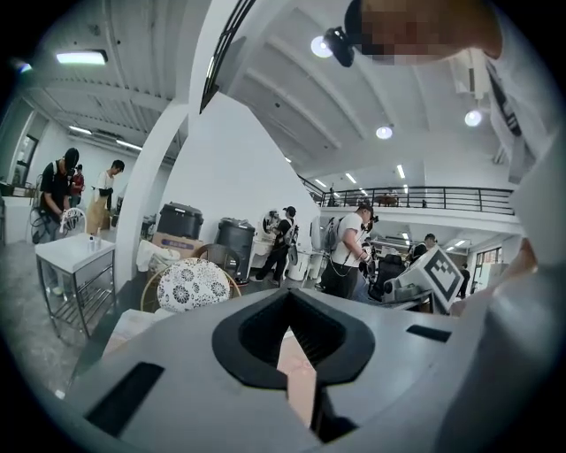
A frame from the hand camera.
Note to self: check how much farther pixel 313,154 is from the camera than pixel 270,160. Use a full sentence.
Compared with pixel 270,160, pixel 313,154 is farther from the lens by 10.2 ft.
Has pixel 287,146 got more than 8.8 ft of space between it and the camera? Return a boolean.
True
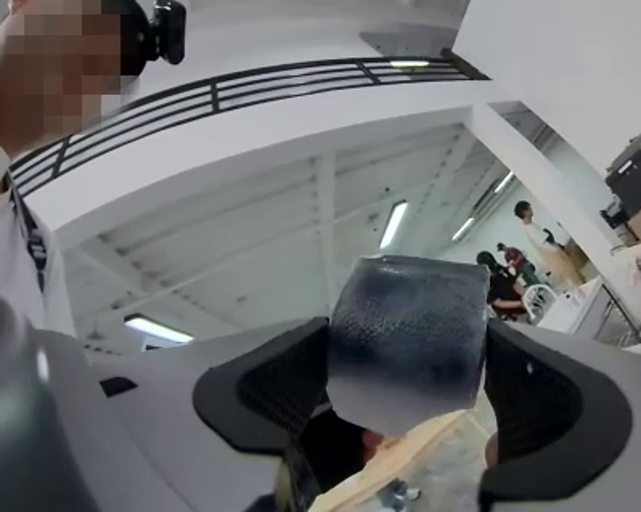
Note to self: check how much farther pixel 294,251 is from the camera than pixel 386,392. Use a full sentence.
Compared with pixel 386,392, pixel 294,251 is farther from the lens by 9.1 ft.
Has pixel 196,135 got more than 1.7 ft of space between it and the camera? Return a boolean.
True
